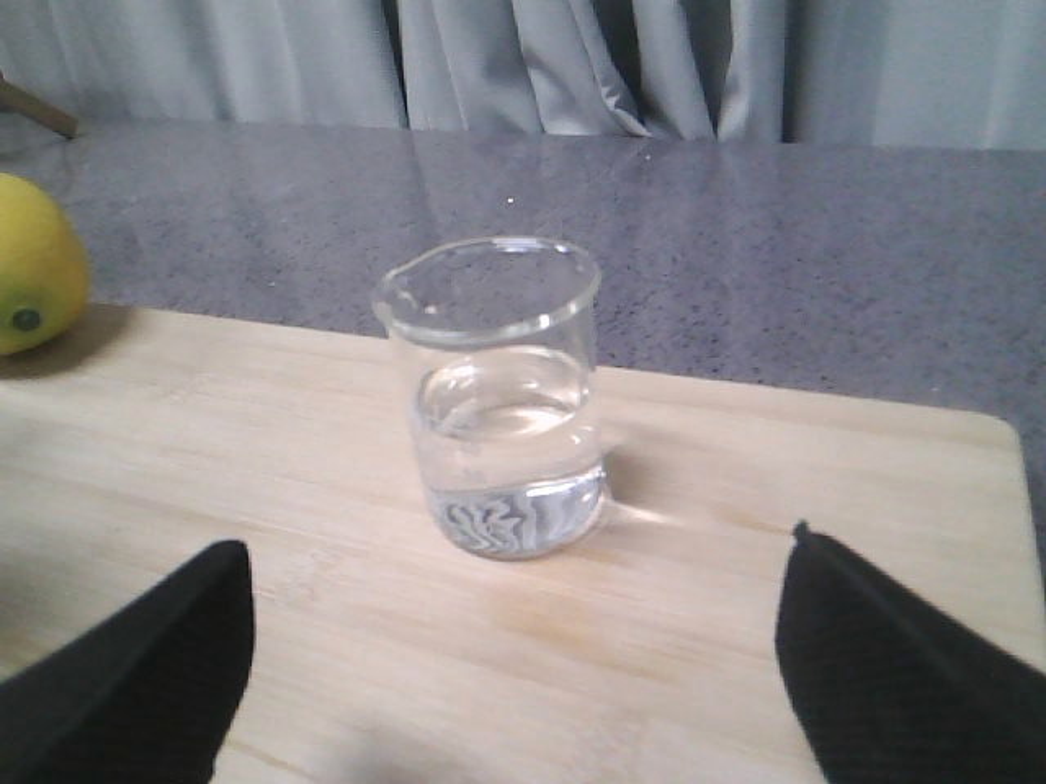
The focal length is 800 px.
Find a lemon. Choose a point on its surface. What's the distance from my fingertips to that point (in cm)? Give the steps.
Where the fingertips would meet: pixel (533, 591), depth: about 11.7 cm
Lemon: pixel (41, 252), depth: about 27.9 cm
Forward = object depth - fingertip depth = 27.9 - 11.7 = 16.2 cm
Right of the fingertips: about -16.9 cm
Down from the fingertips: about -7.4 cm
Total distance = sqrt(forward^2 + right^2 + down^2) = sqrt(16.2^2 + (-16.9)^2 + (-7.4)^2) = 24.6 cm
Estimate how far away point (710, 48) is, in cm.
50.5
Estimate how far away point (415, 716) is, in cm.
14.9
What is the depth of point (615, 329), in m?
0.314
